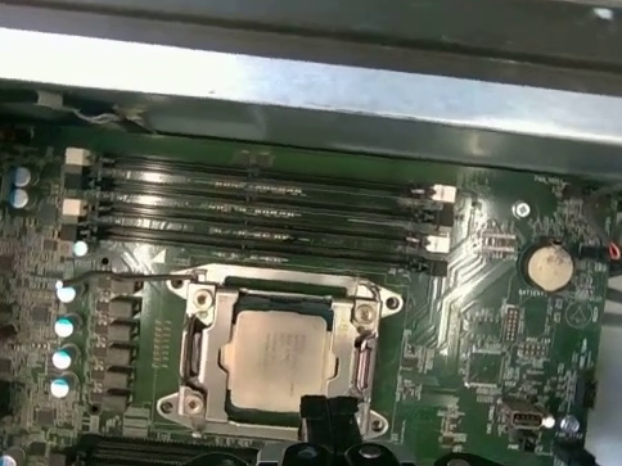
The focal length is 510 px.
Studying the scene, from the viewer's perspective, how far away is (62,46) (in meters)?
0.067

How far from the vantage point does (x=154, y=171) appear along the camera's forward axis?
214 mm

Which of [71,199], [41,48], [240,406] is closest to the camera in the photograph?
[41,48]

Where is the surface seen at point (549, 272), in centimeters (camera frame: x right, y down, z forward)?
(10.3, 1.7, 22.2)

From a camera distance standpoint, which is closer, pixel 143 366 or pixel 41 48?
pixel 41 48

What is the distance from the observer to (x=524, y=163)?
0.205 m

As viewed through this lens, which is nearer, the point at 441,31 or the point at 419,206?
the point at 441,31

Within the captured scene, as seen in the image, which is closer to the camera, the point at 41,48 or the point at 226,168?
the point at 41,48

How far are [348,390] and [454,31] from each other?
179mm

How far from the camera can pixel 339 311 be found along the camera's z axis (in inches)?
8.55

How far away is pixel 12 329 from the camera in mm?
216

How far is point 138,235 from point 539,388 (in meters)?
0.190

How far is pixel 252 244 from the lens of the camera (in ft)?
0.718

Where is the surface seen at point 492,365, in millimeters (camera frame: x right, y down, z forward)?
(81, 59, 231)

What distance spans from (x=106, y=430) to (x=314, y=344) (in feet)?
0.330

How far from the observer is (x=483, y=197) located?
0.224 meters

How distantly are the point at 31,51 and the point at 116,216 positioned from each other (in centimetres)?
15.3

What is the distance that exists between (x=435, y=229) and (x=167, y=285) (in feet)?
0.381

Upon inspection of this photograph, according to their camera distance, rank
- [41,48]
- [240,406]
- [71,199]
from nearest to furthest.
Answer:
[41,48] < [71,199] < [240,406]

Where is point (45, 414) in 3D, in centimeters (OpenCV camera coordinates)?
(-11.6, 8.0, 22.0)

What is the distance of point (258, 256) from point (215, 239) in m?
0.020

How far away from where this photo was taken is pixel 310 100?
0.070 m

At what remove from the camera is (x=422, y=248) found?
0.218 meters
